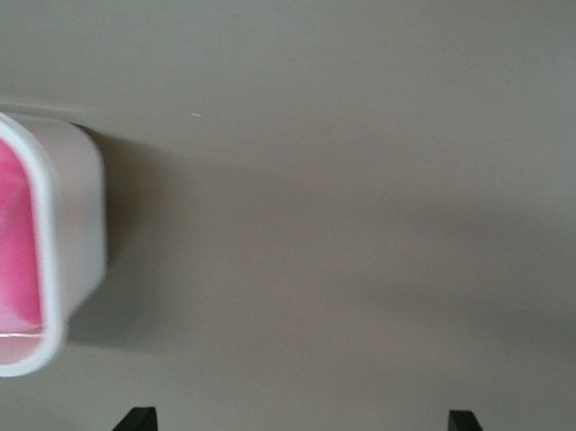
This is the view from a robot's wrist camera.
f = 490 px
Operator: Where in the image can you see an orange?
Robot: not found
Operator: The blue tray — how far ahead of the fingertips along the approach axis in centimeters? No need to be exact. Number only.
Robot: not in view
Operator: What is the depth gap between the gripper fingertips and the box, along the approach direction only in centimeters? No need to be exact. Number only.
Robot: 27
